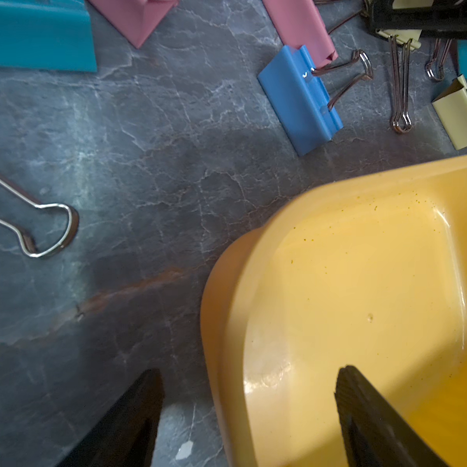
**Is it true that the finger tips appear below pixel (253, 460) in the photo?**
no

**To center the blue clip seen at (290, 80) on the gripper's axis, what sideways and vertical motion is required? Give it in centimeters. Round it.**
right: 2 cm, up: 9 cm

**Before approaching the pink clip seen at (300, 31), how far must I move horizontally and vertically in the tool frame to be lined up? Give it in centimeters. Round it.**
right: 3 cm, up: 12 cm

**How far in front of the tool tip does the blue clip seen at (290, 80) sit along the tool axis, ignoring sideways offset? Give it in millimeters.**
94 mm

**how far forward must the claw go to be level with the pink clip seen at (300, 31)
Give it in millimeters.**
127 mm

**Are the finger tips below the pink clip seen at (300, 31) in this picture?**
yes

